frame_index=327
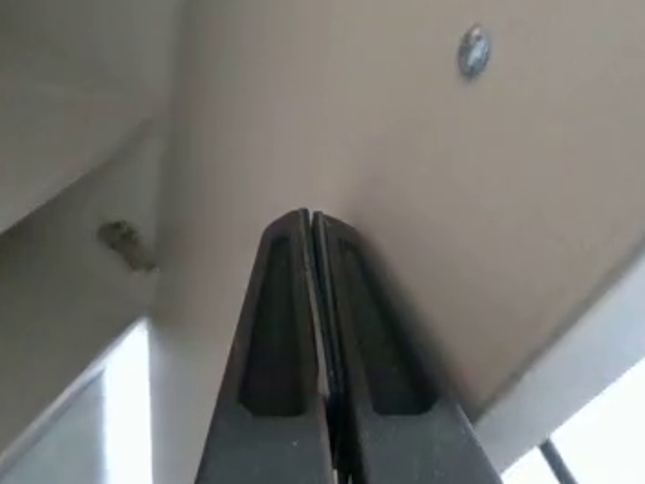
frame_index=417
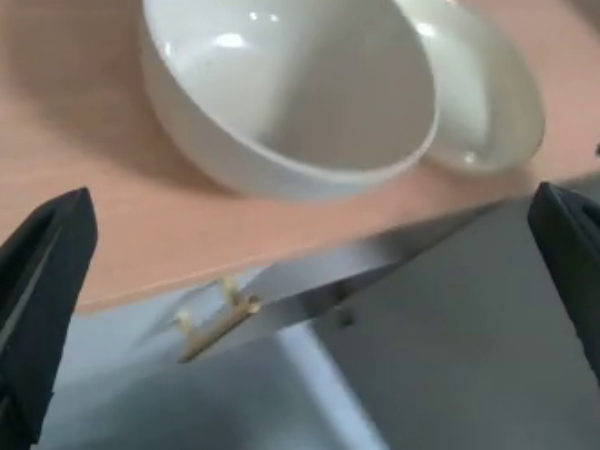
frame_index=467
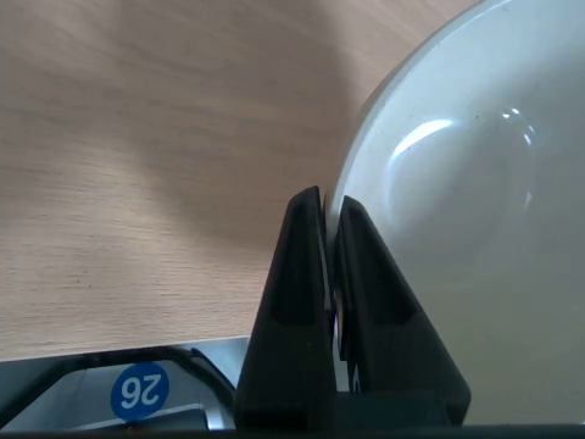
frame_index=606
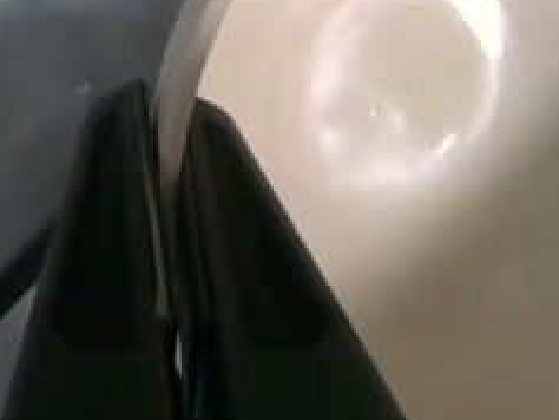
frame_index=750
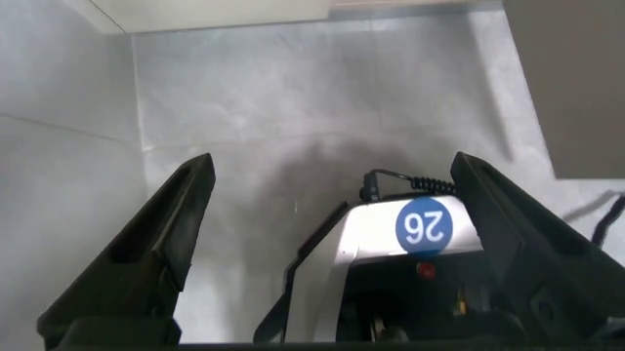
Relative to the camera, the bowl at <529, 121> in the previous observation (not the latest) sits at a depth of 18 cm.
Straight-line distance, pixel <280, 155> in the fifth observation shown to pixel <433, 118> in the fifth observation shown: 38 cm.
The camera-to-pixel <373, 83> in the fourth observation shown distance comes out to 16 cm.
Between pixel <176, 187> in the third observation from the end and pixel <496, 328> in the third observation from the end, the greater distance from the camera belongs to pixel <496, 328> in the third observation from the end.
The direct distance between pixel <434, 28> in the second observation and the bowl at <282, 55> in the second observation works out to 15 cm.
